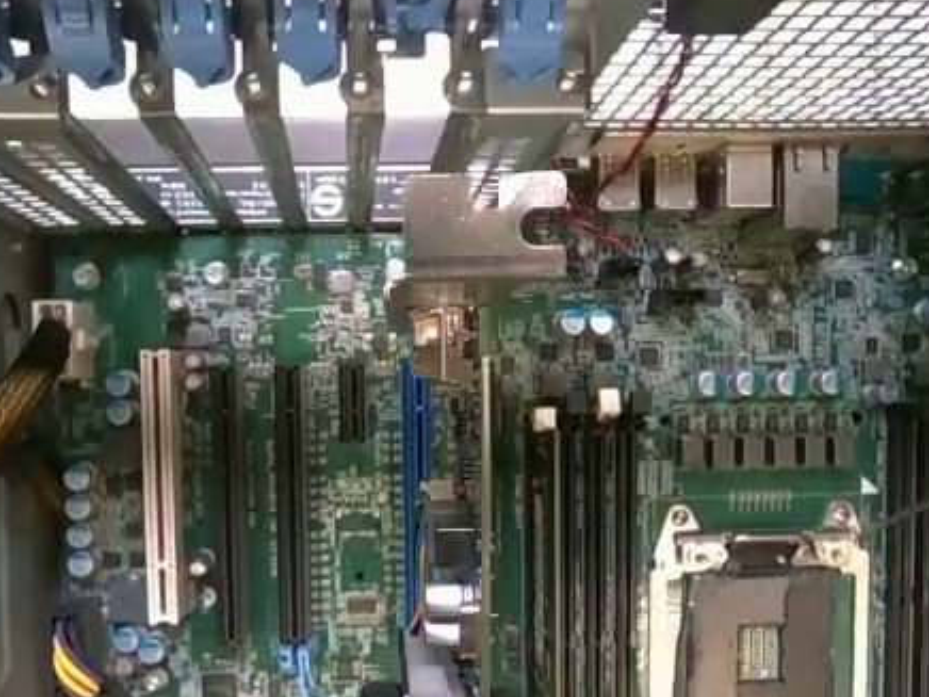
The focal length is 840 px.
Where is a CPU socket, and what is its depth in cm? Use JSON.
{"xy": [759, 614], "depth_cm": 27.9}
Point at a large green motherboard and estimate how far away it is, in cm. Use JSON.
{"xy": [765, 352], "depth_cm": 27.7}
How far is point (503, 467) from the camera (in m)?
0.276
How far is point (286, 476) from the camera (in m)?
0.270
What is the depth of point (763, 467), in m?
0.276
